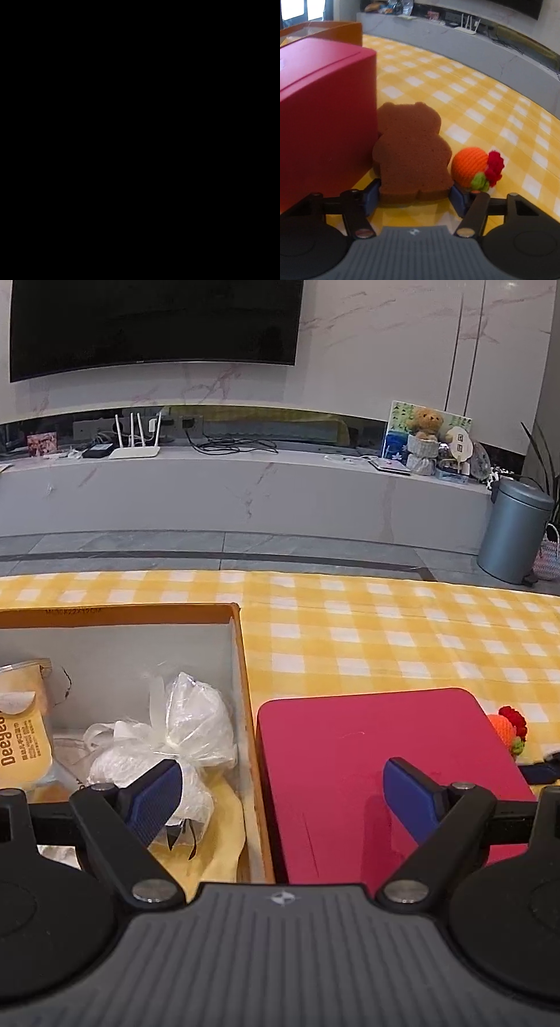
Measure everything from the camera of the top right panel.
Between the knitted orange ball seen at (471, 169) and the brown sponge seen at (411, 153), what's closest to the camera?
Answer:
brown sponge
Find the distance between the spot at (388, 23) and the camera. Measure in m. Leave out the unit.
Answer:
1.72
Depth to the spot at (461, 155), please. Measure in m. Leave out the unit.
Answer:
0.16
